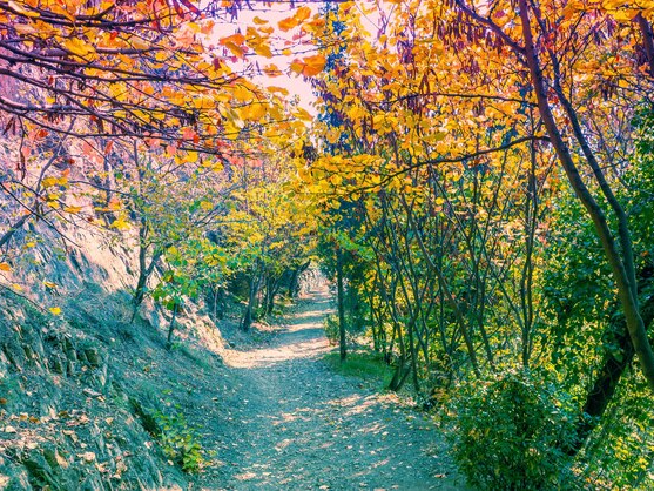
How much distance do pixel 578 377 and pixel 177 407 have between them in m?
6.02

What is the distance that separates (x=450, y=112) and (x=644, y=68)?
2264 mm

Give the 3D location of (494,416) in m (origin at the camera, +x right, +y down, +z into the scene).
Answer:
(1.64, 1.67, 4.78)

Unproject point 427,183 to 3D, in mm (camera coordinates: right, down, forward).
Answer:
(1583, -969, 7629)

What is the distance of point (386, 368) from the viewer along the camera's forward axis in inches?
588

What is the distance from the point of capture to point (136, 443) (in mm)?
5566

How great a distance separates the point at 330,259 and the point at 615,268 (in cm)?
1469

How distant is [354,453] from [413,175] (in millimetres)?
4397

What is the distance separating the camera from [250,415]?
951 cm

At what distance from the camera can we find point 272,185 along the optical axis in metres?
17.7

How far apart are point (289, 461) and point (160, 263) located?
8.58 meters

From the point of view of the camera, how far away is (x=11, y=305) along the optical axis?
5482mm

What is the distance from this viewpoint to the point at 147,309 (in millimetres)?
11710

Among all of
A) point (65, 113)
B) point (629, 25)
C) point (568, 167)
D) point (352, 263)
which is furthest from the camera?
point (352, 263)

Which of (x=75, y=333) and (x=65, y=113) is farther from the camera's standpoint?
(x=75, y=333)

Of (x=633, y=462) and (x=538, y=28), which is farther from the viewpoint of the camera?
(x=633, y=462)

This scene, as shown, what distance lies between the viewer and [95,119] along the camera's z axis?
253cm

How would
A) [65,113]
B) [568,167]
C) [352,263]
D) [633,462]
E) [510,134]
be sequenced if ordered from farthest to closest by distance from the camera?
[352,263], [510,134], [633,462], [568,167], [65,113]

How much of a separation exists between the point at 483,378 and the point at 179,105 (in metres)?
4.27

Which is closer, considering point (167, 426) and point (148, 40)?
point (148, 40)

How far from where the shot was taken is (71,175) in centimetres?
1049

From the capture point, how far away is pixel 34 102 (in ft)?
9.70

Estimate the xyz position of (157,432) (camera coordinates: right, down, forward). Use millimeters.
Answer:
(-2266, 2508, 6412)
